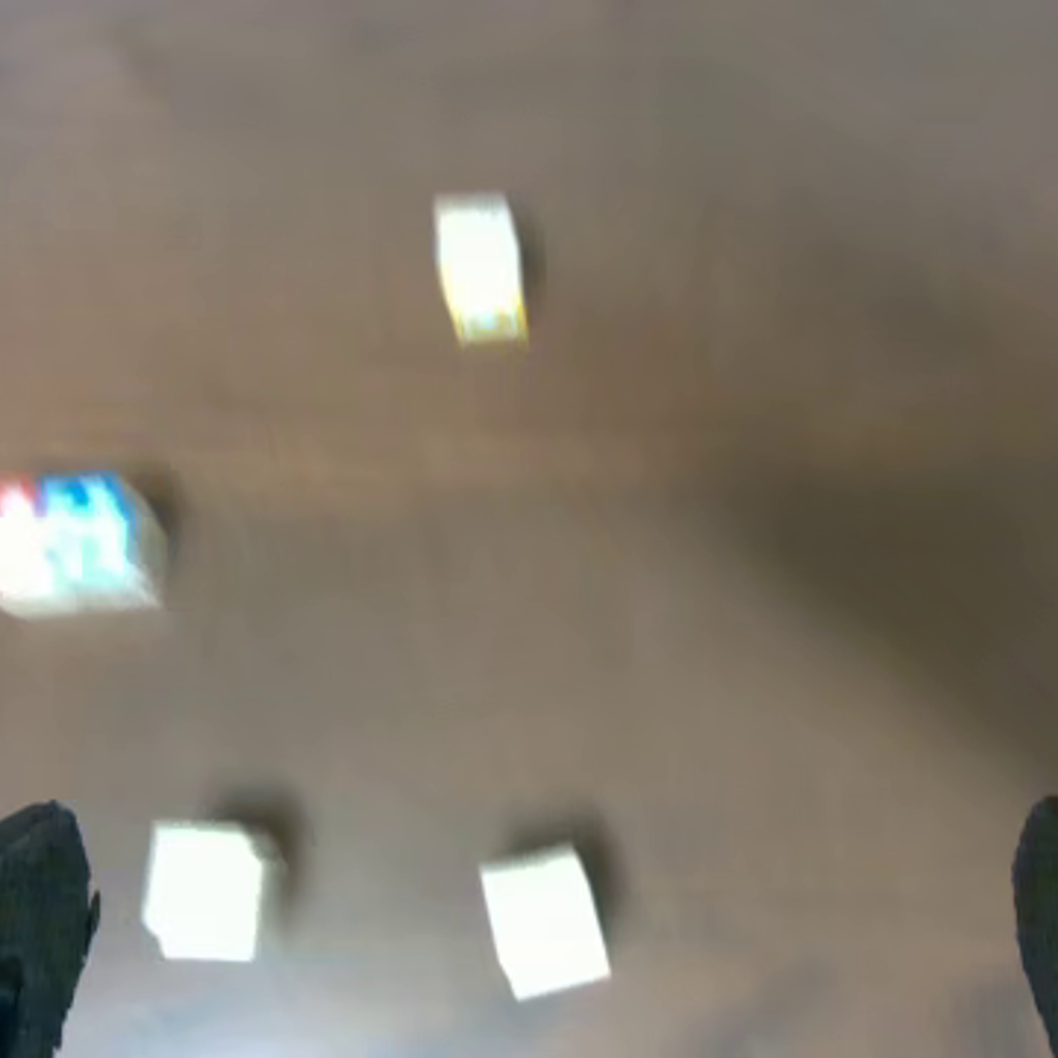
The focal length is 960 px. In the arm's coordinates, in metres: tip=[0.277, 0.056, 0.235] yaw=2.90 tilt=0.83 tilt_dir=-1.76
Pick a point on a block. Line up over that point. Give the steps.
Block: pixel (536, 891)
Spot straight below the gripper: (579, 907)
Gap right in the picture: about -0.013 m
Gap up in the picture: about 0.004 m
Picture right, in the arm's axes = (cos(yaw), sin(yaw)) = (cos(2.90), sin(2.90)) = (-0.971, 0.239)
Picture up, in the arm's axes = (-sin(yaw), cos(yaw)) = (-0.239, -0.971)
Move = gap right * picture right + gap up * picture up = -0.013 * (-0.971, 0.239) + 0.004 * (-0.239, -0.971) = (0.012, -0.007) m
New position = tip + move = (0.277, 0.056) + (0.012, -0.007) = (0.289, 0.049) m
Distance to move = sqrt(0.012^2 + (-0.007)^2) = 0.014 m
Already lined up (within 0.02 m)? 0.014 < 0.02, so yes
